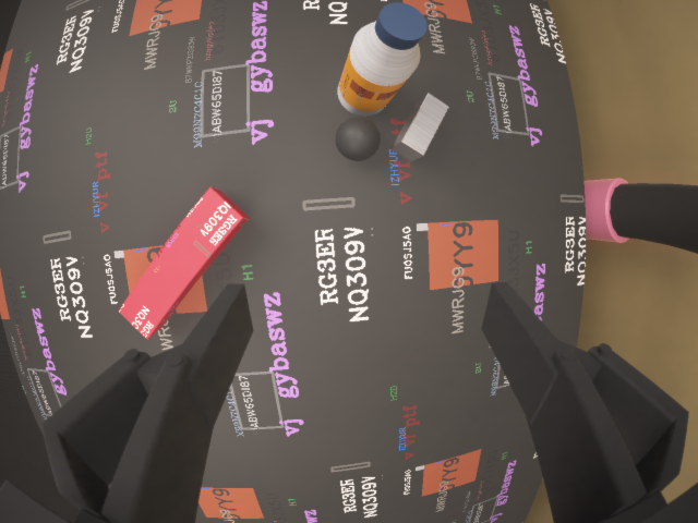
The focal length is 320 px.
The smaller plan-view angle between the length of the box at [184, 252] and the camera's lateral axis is 47 degrees.
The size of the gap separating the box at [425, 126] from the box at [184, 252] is 14.4 cm.
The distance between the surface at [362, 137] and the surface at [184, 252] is 17.1 cm.
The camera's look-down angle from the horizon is 79 degrees.
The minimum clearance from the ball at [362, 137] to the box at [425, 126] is 1.5 cm.
